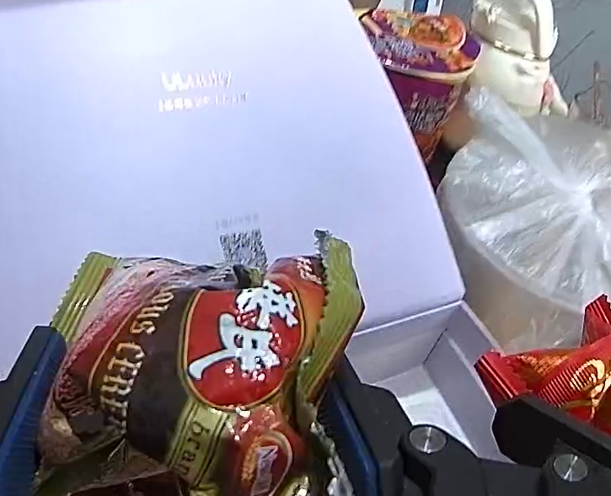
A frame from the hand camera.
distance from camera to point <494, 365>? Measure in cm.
13.9 centimetres.

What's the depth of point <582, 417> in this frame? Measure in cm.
That's 12.5 centimetres.

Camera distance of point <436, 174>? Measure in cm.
I'd estimate 45.5 centimetres.

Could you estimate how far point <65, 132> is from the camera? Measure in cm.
Estimated at 21.1 centimetres.

